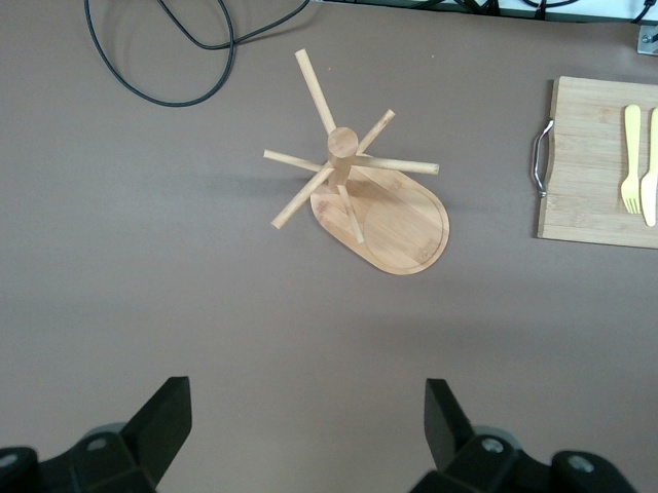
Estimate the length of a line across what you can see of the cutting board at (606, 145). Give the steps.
Actual size ≈ 23.8 cm
Edges: (597, 243), (612, 82)
Apparent size = sqrt((612 - 597)^2 + (243 - 82)^2) = 162 px
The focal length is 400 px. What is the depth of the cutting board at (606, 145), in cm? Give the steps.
Depth = focal length * actual size / apparent size = 400 * 23.8 / 162 = 58.8 cm
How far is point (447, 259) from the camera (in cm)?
60.6
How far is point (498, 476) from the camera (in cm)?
9.3
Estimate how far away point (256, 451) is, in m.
0.614
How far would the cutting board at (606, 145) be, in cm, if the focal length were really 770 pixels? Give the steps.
Depth = focal length * actual size / apparent size = 770 * 23.8 / 162 = 113.1 cm
